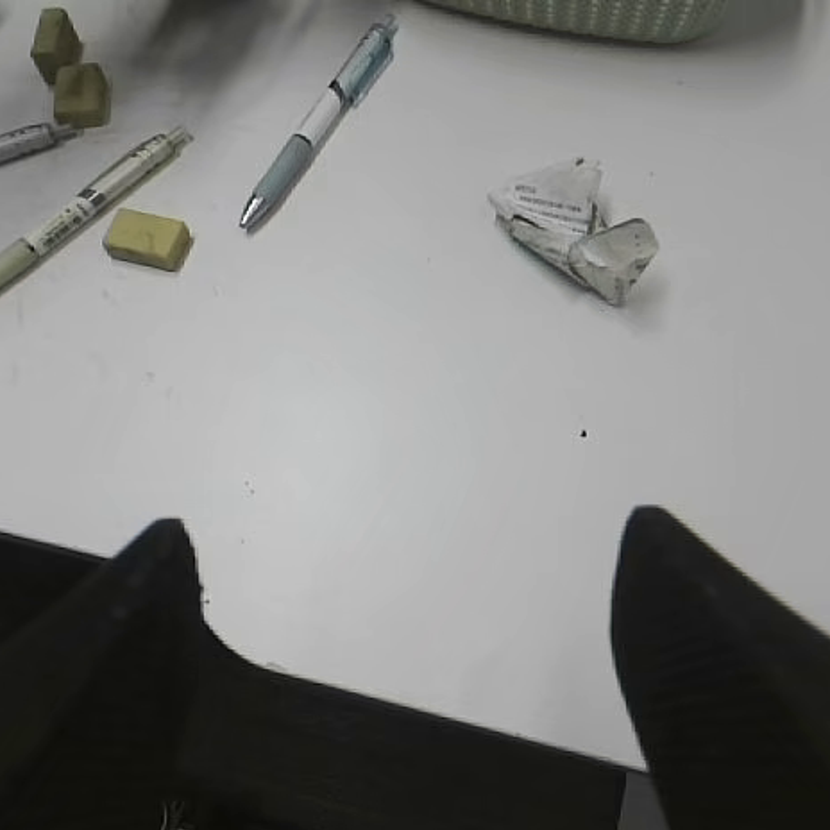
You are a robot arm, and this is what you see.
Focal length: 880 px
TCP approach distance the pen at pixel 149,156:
33.1 centimeters
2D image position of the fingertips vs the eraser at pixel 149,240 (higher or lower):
lower
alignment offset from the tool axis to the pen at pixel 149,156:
11.6 centimeters to the left, 0.4 centimeters up
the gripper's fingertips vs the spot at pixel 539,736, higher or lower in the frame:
higher
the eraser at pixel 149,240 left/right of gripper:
left
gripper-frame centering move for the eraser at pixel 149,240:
10.9 centimeters to the left, 2.6 centimeters down
